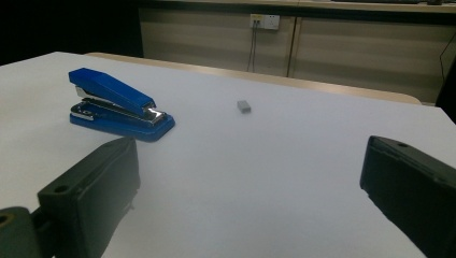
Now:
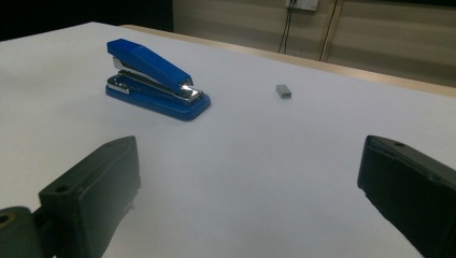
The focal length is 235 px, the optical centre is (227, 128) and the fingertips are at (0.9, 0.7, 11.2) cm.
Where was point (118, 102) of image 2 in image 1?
[83, 129]
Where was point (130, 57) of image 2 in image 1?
[93, 85]
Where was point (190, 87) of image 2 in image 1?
[154, 109]
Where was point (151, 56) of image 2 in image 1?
[113, 83]
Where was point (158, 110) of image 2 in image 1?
[123, 133]
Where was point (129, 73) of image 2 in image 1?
[93, 100]
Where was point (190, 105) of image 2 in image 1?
[154, 127]
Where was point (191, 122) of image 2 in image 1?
[157, 142]
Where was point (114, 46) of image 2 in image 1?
[76, 75]
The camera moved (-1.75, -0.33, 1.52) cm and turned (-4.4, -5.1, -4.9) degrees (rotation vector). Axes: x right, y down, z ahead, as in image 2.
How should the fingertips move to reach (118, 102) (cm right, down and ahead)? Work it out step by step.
Same point in image 1: (83, 129)
Lens distortion: small
Corrected for the turn = (83, 129) rotated by (4.4, 5.1, 4.9) degrees = (111, 100)
Shift in x = 111 − 118 = -7 px, too small to triangulate
Estimated depth ≈ 27.7 cm
Right of the camera = (x − centre x) × depth / focal length = (118 − 227) × 27.7 / 235 = -12.8 cm
Down from the camera = (y − centre y) × depth / focal length = (102 − 128) × 27.7 / 235 = -3.1 cm
From the fingertips = (right, down, depth) − fingertips = (-12.8, -3.1, 27.7) − (0.9, 0.7, 11.2) = (-13.7, -3.8, 16.5) cm
Would closing now pinch that exact spot? no
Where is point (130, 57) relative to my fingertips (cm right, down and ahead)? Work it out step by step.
Same point in image 1: (93, 85)
Lens distortion: small
Corrected for the turn = (93, 85) rotated by (4.4, 5.1, 4.9) degrees = (122, 58)
Shift in x = 122 − 130 = -8 px, too small to triangulate
Estimated depth ≈ 26.2 cm
Right of the camera = (x − centre x) × depth / focal length = (130 − 227) × 26.2 / 235 = -10.8 cm
Down from the camera = (y − centre y) × depth / focal length = (57 − 128) × 26.2 / 235 = -7.9 cm
From the fingertips = (right, down, depth) − fingertips = (-10.8, -7.9, 26.2) − (0.9, 0.7, 11.2) = (-11.7, -8.6, 15.0) cm
Would closing now pinch that exact spot? no
